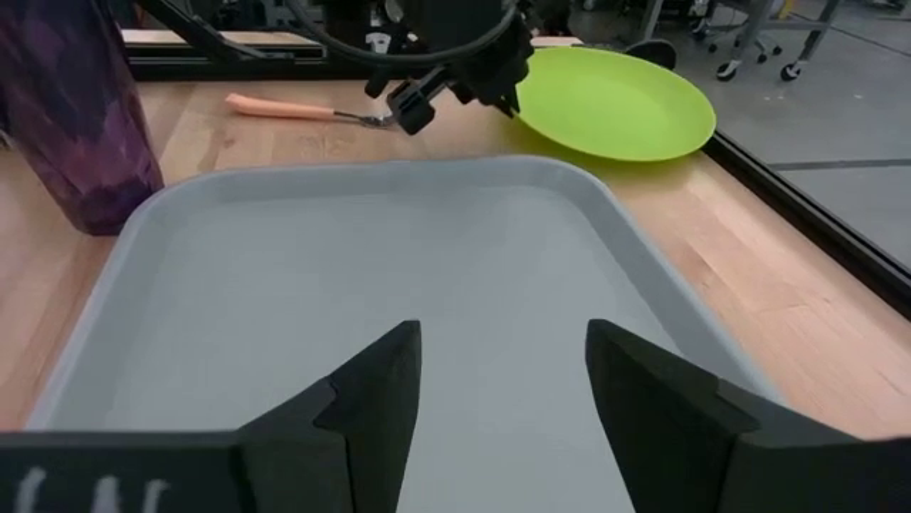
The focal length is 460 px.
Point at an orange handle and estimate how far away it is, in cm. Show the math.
Pixel: (248, 106)
Opposite edges: (225, 101), (333, 118)
Apparent size = √((333 - 225)² + (118 - 101)²) = 109 px
Physical size ≈ 10.9 cm
Depth = focal length × physical size / apparent size = 460 × 10.9 / 109 = 46.0 cm
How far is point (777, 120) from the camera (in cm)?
248.9
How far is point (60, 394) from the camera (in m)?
0.21
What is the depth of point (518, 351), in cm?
27.5
